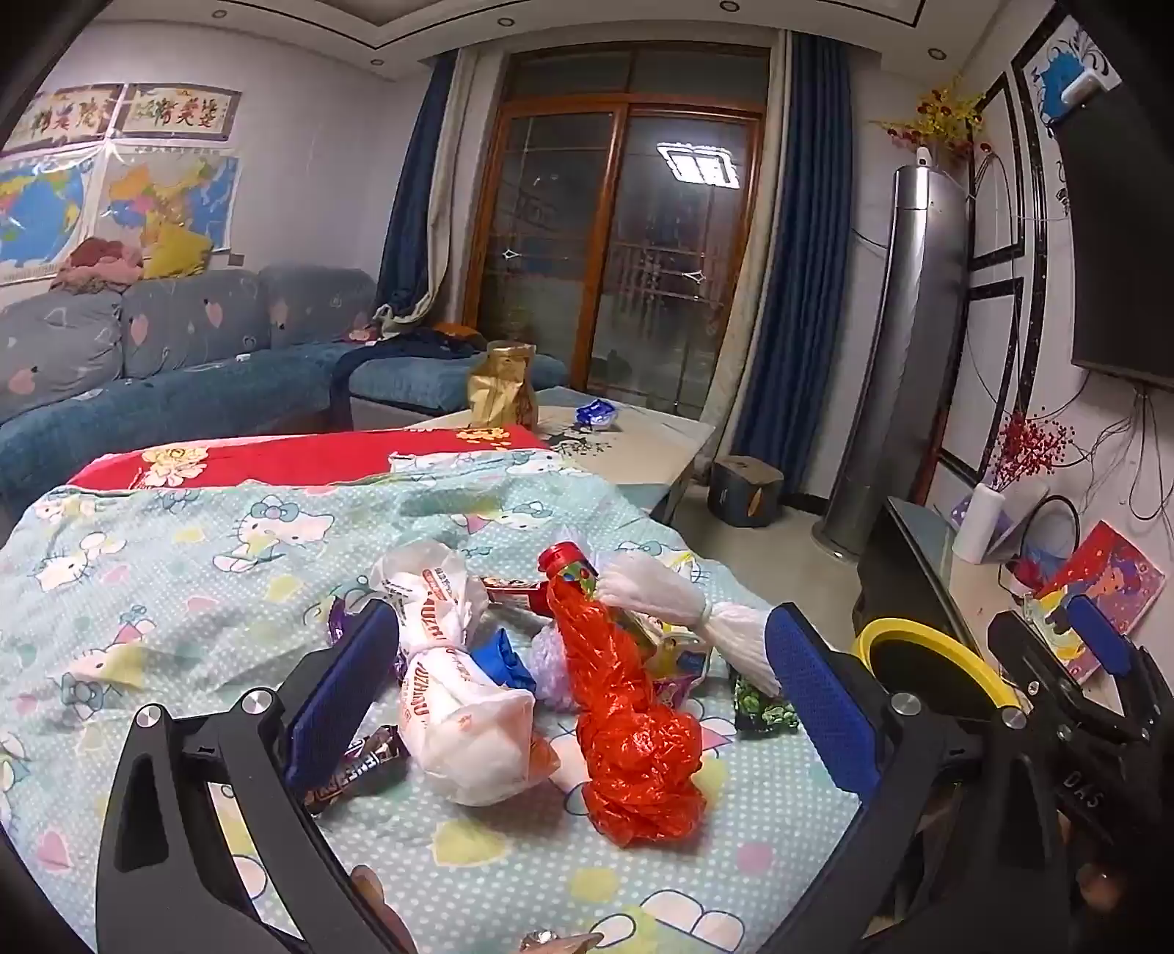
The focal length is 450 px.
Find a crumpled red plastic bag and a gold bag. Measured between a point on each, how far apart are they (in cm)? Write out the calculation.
Crumpled red plastic bag: pixel (634, 742), depth ≈ 17.0 cm
Gold bag: pixel (503, 388), depth ≈ 111.1 cm
Difference in the image plane ≈ 41.5 cm
Depth difference = 111.1 - 17.0 = 94.1 cm
Distance = √(difference in the image plane² + depth difference²) = √(41.5² + 94.1²) = 102.8 cm
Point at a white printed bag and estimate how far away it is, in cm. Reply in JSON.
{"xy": [459, 726], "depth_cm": 15.5}
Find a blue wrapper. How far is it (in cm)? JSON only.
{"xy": [599, 414], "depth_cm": 139.8}
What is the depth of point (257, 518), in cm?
35.0
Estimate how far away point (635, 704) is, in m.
0.191
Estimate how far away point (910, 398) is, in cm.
148.9
